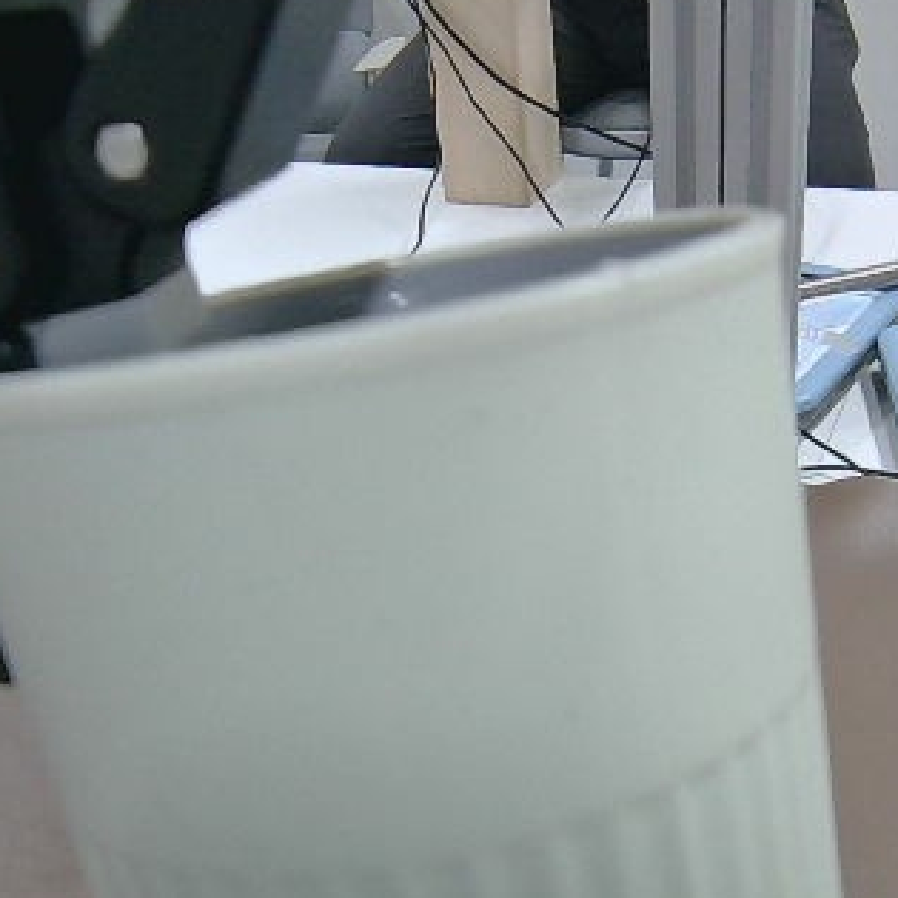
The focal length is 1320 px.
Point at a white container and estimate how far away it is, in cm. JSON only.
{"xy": [403, 602], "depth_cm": 11.5}
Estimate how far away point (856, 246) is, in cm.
115.6
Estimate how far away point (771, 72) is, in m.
0.527
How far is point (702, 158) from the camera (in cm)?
55.5
